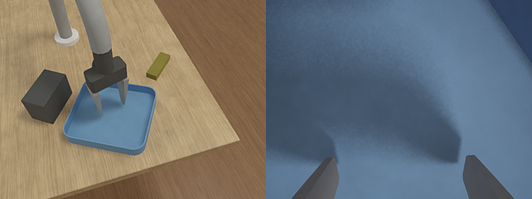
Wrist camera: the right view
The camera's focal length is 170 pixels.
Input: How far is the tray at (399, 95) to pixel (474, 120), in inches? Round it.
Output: Around 2 inches.
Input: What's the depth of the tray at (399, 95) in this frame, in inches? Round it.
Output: Around 3 inches.
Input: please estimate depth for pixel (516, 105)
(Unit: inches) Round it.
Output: Around 3 inches.
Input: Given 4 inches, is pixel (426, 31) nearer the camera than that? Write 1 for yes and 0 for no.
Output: 1
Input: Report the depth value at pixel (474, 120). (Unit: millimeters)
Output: Around 92 millimeters.
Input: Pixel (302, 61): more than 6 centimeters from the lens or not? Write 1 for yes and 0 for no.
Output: 1
